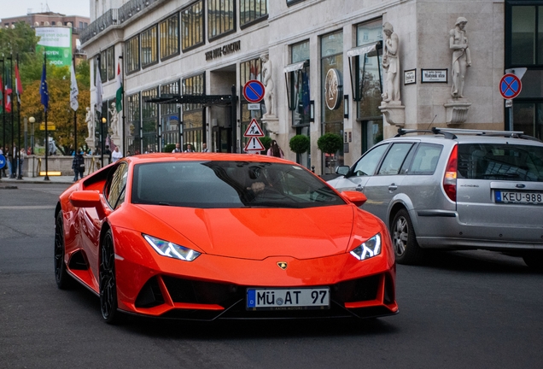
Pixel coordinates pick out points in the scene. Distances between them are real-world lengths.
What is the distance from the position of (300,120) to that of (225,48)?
11478mm

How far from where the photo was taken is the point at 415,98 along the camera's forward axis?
2828 cm

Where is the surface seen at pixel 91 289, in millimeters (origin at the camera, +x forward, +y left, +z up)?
(7742, 1389, -815)

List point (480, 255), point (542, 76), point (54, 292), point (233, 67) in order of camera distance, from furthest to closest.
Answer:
point (233, 67) > point (542, 76) > point (480, 255) > point (54, 292)

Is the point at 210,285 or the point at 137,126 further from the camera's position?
the point at 137,126

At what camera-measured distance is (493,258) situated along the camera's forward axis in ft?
45.1

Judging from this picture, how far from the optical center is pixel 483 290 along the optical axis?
9500mm

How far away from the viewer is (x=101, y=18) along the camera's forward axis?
250 feet

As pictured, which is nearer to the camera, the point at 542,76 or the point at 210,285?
the point at 210,285

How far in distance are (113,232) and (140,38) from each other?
61.1 meters

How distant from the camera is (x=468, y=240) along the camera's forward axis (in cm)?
1133

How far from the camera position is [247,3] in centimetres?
4541

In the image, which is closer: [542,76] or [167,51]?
[542,76]

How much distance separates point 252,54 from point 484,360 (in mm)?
39092

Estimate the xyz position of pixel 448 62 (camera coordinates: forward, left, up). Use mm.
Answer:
(28312, -5007, 3438)

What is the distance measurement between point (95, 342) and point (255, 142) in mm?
21426

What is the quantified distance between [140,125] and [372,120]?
36.3 meters

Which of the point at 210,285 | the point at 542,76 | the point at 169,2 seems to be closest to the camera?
the point at 210,285

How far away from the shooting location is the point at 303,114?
1491 inches

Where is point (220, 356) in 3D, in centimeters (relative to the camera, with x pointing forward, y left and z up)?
(588, 30, -101)

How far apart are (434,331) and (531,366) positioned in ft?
3.94

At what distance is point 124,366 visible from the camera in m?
5.59

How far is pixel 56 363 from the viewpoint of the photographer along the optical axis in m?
5.73
